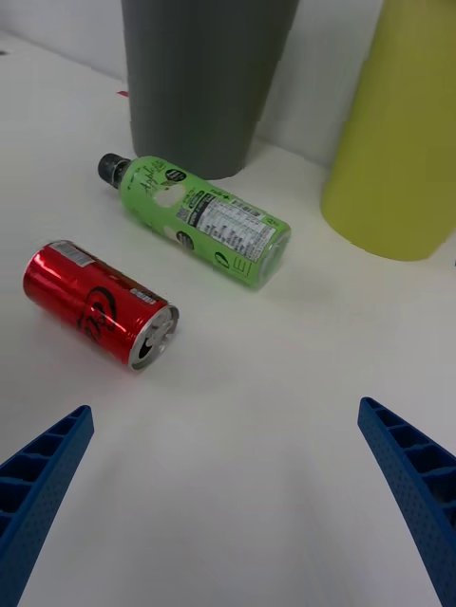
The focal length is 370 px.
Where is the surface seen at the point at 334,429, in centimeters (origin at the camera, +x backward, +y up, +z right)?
(-26.5, -9.0, 7.7)

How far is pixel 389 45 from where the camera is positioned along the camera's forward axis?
32.0 cm

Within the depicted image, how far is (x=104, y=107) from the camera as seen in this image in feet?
1.869

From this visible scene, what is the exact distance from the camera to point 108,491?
0.210 m

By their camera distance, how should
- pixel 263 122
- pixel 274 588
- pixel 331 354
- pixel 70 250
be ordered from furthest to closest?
pixel 263 122 → pixel 331 354 → pixel 70 250 → pixel 274 588

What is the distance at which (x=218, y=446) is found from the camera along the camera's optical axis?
241 mm

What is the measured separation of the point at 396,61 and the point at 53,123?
42.8 cm

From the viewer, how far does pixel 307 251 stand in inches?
16.08

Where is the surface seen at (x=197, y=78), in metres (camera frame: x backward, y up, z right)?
(-0.375, 0.230, -0.030)

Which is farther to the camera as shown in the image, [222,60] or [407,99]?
[222,60]

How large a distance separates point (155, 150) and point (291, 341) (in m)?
0.294

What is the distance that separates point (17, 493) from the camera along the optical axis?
0.101m

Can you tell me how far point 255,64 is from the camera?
15.09 inches

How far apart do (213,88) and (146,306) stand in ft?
0.889

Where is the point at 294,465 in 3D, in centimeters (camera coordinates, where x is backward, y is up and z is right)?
(-24.2, -10.5, 4.4)

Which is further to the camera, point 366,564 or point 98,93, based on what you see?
point 98,93

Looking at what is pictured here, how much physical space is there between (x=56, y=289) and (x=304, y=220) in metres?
0.306

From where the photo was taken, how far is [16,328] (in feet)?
0.894

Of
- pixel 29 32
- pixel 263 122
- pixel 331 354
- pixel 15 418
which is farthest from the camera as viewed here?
pixel 29 32

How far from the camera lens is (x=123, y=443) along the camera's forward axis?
0.231 meters

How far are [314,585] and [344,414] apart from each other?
0.364 ft

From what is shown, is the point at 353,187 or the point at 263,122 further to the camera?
the point at 263,122

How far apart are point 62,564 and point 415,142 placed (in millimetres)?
410
